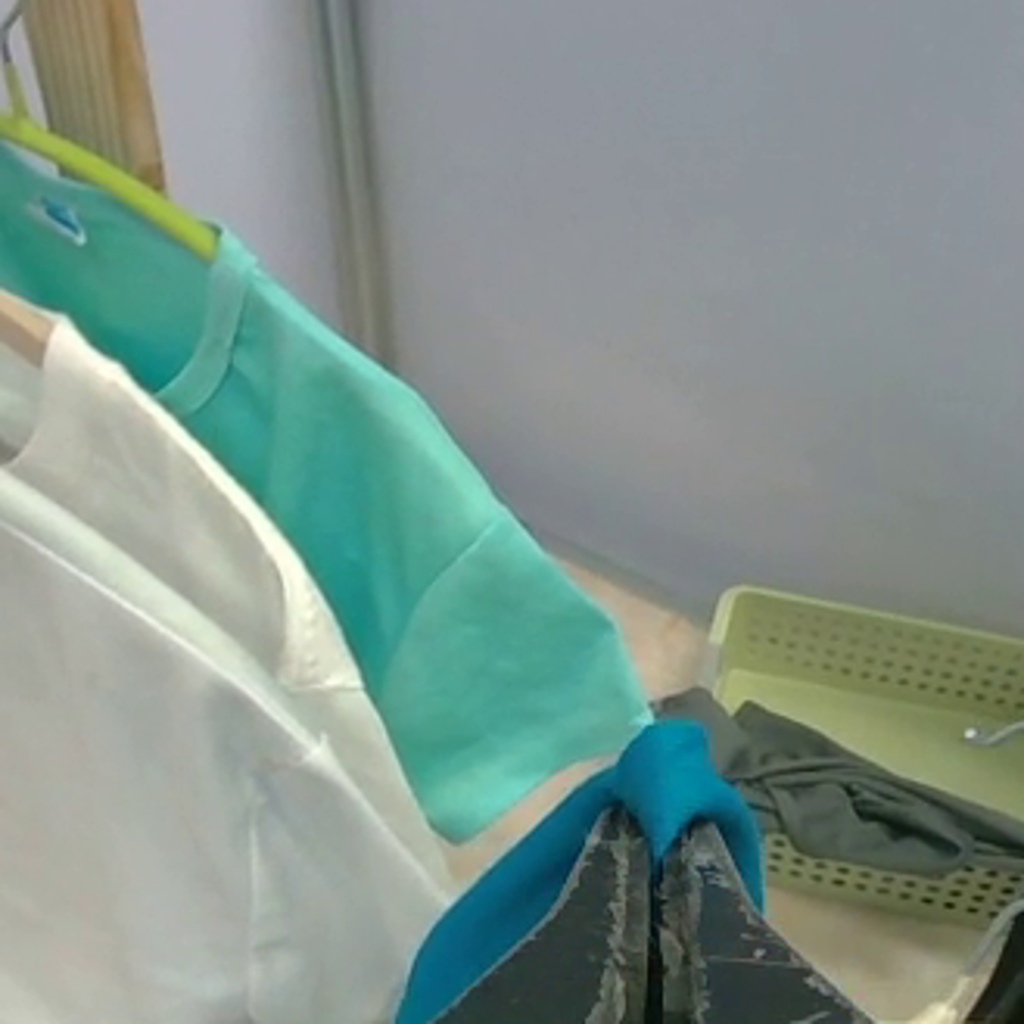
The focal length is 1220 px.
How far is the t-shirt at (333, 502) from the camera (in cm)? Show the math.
Physical size ≈ 32.1 cm
Opposite edges: (37, 165), (562, 764)
Size in pixels = √((562 − 37)² + (764 − 165)²) = 797 px
Distance from the camera = focal length × physical size ÷ size in pixels = 1220 × 32.1 ÷ 797 = 49.1 cm
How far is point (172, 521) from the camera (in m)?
0.433
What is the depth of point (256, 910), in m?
0.436
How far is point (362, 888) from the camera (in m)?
0.432
